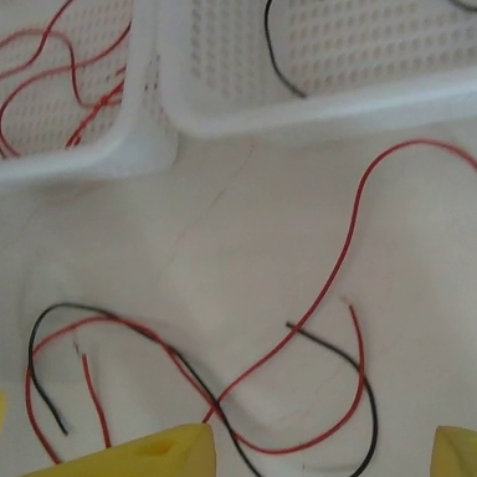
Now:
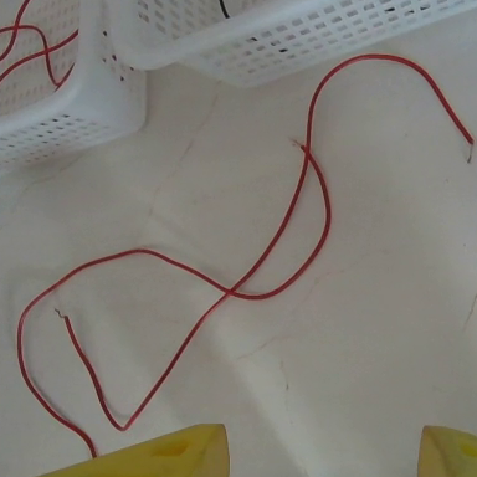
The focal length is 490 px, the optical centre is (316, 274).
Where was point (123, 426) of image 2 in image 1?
out of view
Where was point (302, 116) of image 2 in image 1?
[344, 185]
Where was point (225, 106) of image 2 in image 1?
[263, 159]
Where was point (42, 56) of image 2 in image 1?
[69, 70]
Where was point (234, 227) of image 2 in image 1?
[261, 291]
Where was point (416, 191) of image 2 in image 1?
[457, 287]
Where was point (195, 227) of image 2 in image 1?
[220, 284]
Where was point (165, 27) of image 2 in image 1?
[215, 82]
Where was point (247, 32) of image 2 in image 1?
[312, 119]
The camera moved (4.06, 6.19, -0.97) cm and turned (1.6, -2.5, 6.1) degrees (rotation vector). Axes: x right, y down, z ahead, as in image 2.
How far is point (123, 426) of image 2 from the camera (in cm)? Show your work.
Same point in image 1: out of view, so can't triangulate
Estimated depth ≈ 37.7 cm
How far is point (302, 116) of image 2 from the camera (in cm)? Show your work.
Same point in image 1: (344, 185)
Lens distortion: small
Corrected for the turn = (344, 185) rotated by (-1.6, 2.5, -6.1) degrees = (356, 195)
Parallax in y = 195 - 116 = 79 px
Pixels from centre = 195 - 274 = -79 px
Depth = (focal length · move down - pixels from centre · move ahead) / parallax = (490 · 6.19 - (-79) · (-0.97)) / 79 = (3033.1 - 76.63) / 79 = 2956.47 / 79 = 37.4 cm
